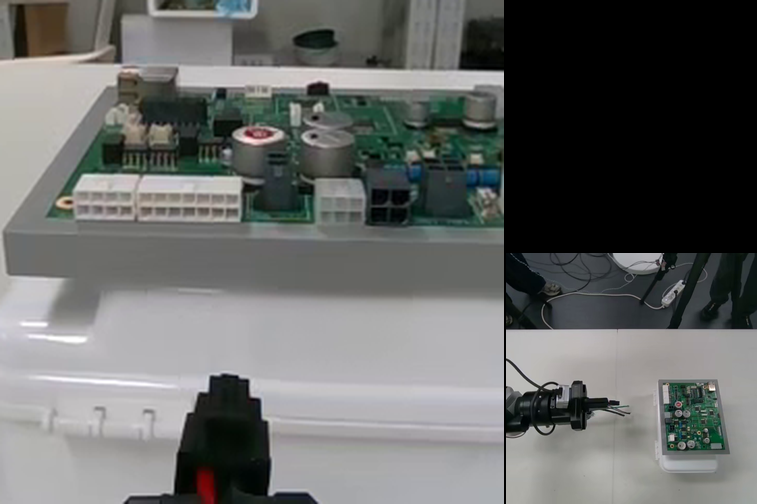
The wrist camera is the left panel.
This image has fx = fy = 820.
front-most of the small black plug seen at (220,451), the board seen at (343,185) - The small black plug.
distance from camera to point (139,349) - 26 cm.
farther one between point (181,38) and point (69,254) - Point (181,38).
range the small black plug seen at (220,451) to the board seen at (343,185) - 14 cm.
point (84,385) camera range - 26 cm.
